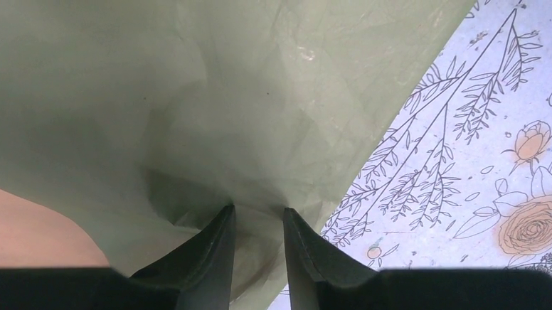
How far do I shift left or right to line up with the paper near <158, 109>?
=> left: 41 millimetres
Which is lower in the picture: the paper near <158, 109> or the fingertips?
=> the fingertips
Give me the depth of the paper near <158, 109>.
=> 123 millimetres
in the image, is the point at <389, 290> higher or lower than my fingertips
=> lower
